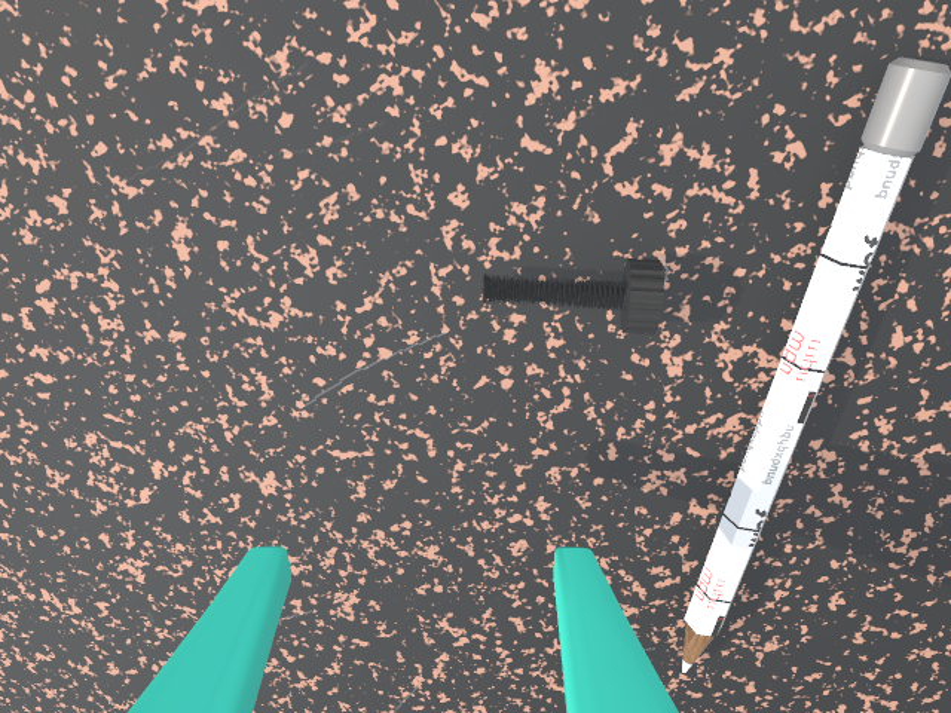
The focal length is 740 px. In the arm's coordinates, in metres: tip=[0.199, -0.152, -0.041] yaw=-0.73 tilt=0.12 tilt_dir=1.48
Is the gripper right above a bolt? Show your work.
Bolt: pixel (626, 294)
Going straight down, the gripper lands at: (451, 421)
Gap right in the image ≈ 0.029 m
Gap up in the image ≈ 0.030 m
Image right, in the arm's axes = (cos(yaw), sin(yaw)) = (cos(-0.73), sin(-0.73)) = (0.745, -0.667)
Image up, in the arm's axes = (-sin(yaw), cos(yaw)) = (0.667, 0.745)
Move = gap right × image right + gap up × image up = 0.029 × (0.745, -0.667) + 0.030 × (0.667, 0.745) = (0.042, 0.003) m
Goal = tip + move = (0.199, -0.152) + (0.042, 0.003) = (0.241, -0.149) m
Distance to move = √(0.042² + 0.003²) = 0.042 m
Lined up (within 0.02 m)? 0.042 ≥ 0.02, so no
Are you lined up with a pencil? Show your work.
Pencil: pixel (816, 331)
Going straight down, the gripper lands at: (451, 421)
Gap right in the image ≈ 0.060 m
Gap up in the image ≈ 0.024 m
Image right, in the arm's axes = (cos(yaw), sin(yaw)) = (cos(-0.73), sin(-0.73)) = (0.745, -0.667)
Image up, in the arm's axes = (-sin(yaw), cos(yaw)) = (0.667, 0.745)
Move = gap right × image right + gap up × image up = 0.060 × (0.745, -0.667) + 0.024 × (0.667, 0.745) = (0.061, -0.022) m
Goal = tip + move = (0.199, -0.152) + (0.061, -0.022) = (0.260, -0.174) m
Distance to move = √(0.061² + (-0.022)²) = 0.065 m
Lined up (within 0.02 m)? 0.065 ≥ 0.02, so no
